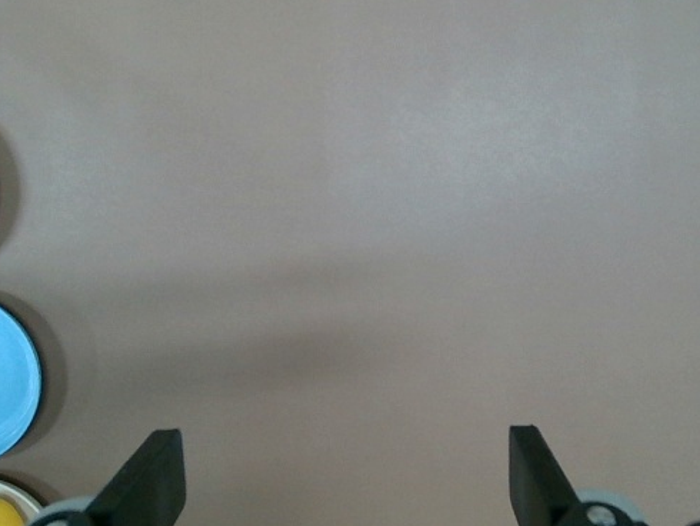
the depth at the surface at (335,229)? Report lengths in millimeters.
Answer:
roughly 609 millimeters
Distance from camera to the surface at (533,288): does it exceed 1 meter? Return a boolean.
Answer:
false
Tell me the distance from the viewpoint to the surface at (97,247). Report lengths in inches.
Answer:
roughly 25.1 inches
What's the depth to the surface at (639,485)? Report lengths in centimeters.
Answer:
roughly 60.9 centimeters
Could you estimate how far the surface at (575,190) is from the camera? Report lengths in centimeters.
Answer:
roughly 58.0 centimeters
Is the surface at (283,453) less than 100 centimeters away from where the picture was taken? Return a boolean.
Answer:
true
